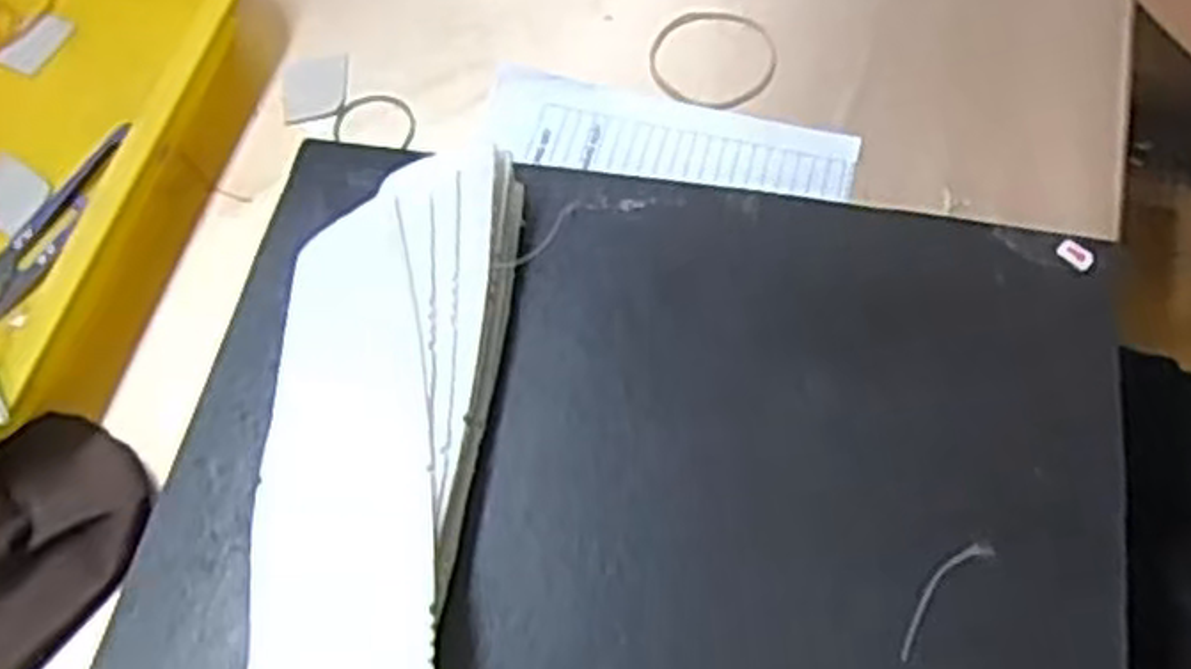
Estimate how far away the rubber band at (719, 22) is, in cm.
51.0
